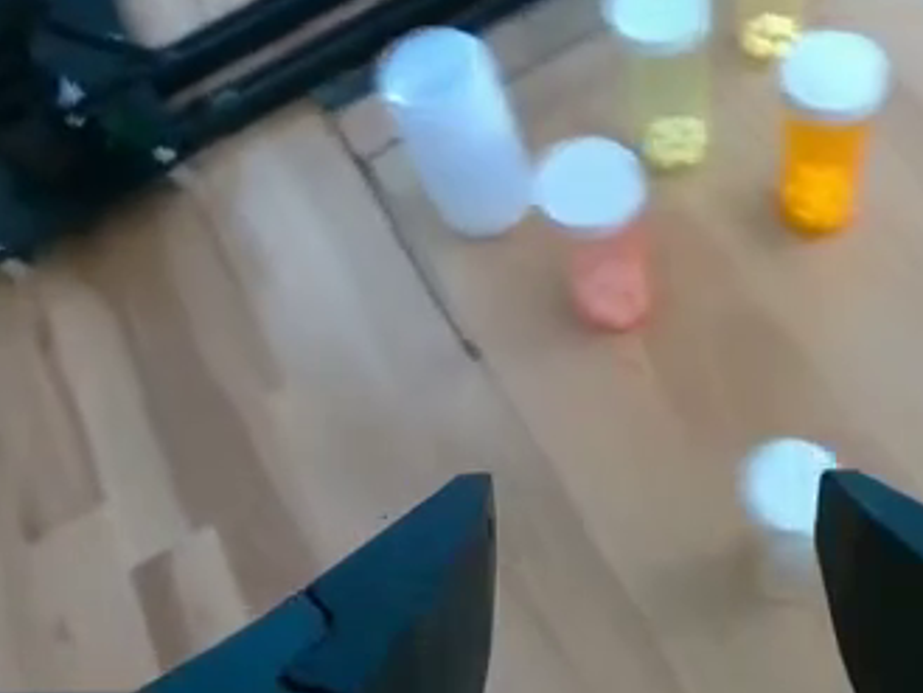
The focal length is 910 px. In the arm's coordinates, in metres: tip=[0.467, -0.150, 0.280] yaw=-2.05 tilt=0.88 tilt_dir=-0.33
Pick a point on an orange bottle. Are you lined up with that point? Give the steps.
Orange bottle: at (831, 133)
Where the gripper would land if it went straight down: (719, 689)
Gap right in the picture ~ 0.039 m
Gap up in the picture ~ 0.125 m
Picture right, in the arm's axes = (cos(yaw), sin(yaw)) = (cos(-2.05), sin(-2.05)) = (-0.461, -0.887)
Picture up, in the arm's axes = (-sin(yaw), cos(yaw)) = (0.887, -0.461)
Move = gap right * picture right + gap up * picture up = 0.039 * (-0.461, -0.887) + 0.125 * (0.887, -0.461) = (0.093, -0.092) m
Goal = tip + move = (0.467, -0.150) + (0.093, -0.092) = (0.560, -0.242) m
Length of the move = sqrt(0.093**2 + (-0.092)**2) = 0.131 m
Lined up (within 0.02 m)? 0.131 >= 0.02, so no
